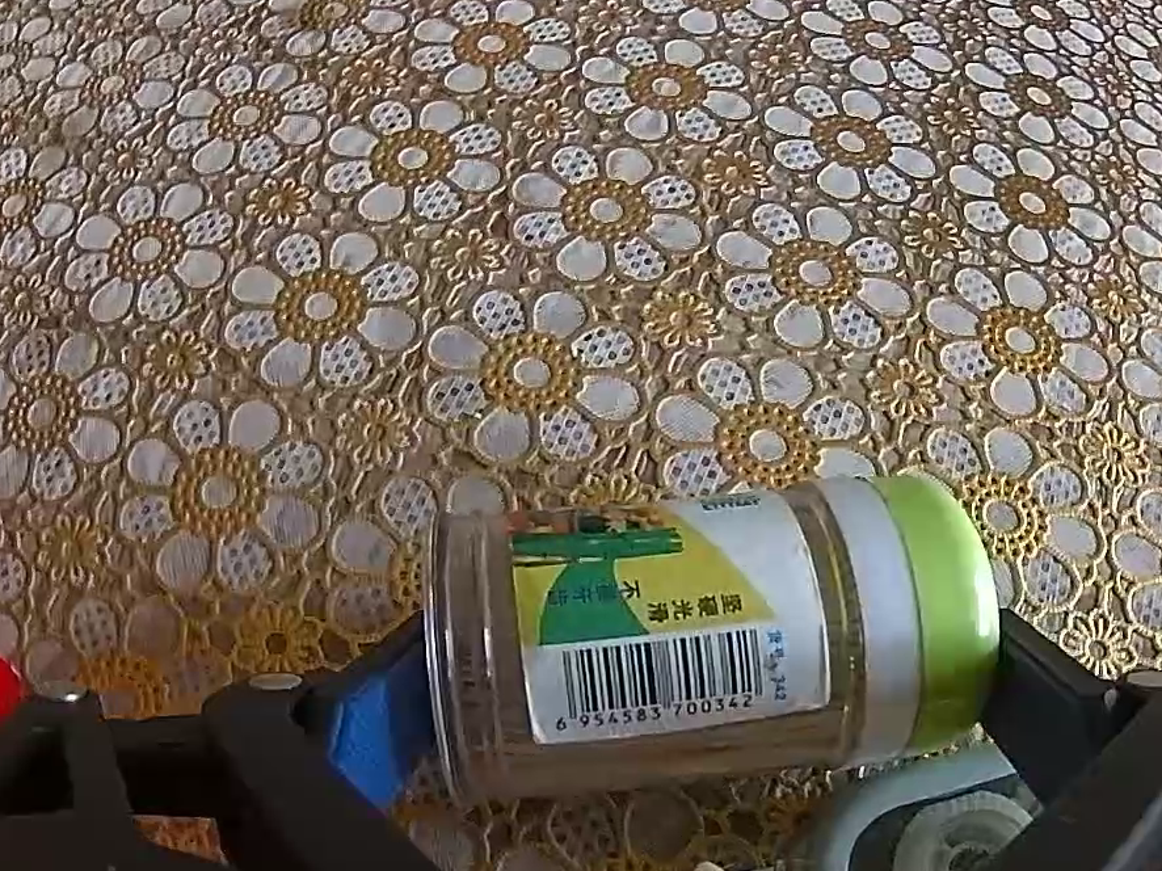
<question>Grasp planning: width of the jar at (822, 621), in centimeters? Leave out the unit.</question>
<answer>3.8</answer>
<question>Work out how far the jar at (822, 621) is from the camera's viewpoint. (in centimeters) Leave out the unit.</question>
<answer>12.6</answer>
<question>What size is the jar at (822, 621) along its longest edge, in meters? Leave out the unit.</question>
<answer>0.077</answer>
